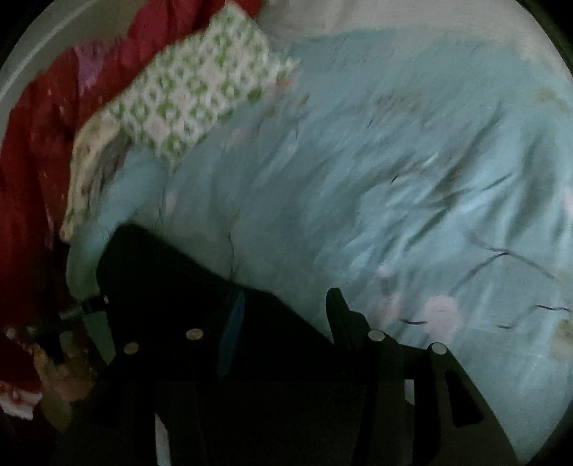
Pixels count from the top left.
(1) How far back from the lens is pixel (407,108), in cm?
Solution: about 17.7 centimeters
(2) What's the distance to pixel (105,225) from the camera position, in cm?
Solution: about 30.4 centimeters
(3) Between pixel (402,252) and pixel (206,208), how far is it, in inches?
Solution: about 8.2 inches
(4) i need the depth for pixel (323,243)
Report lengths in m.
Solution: about 0.156 meters
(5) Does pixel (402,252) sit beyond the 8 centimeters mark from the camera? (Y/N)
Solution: Y
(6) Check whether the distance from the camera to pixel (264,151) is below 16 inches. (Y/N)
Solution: Y
